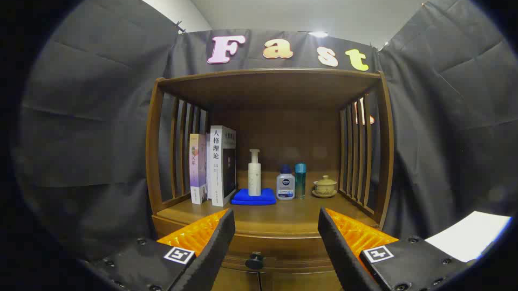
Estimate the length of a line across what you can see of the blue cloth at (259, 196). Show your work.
Real size: about 12.3 cm
Edge pixels: (233, 196), (274, 196)
Size in pixels = 274 - 233 = 41 px
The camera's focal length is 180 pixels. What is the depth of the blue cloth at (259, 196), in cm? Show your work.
Distance = focal length * real size / size in pixels = 180 * 12.3 / 41 = 54.0 cm
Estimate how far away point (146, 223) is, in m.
0.662
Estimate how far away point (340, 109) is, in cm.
63.7
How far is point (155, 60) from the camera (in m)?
0.881
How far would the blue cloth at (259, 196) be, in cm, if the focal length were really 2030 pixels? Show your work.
Distance = focal length * real size / size in pixels = 2030 * 12.3 / 41 = 609.0 cm
